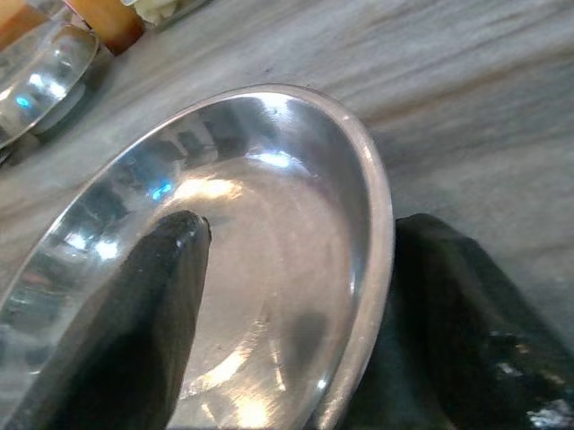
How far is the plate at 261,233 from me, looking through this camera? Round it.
~15 cm
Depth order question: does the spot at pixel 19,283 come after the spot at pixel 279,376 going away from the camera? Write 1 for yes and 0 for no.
1
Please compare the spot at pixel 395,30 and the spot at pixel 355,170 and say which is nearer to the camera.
the spot at pixel 355,170
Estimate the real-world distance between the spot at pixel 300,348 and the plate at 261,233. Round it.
~5 cm
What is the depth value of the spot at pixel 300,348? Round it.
~11 cm
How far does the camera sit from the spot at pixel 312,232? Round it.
~13 cm
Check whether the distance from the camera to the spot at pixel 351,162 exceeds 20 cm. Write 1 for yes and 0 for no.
0
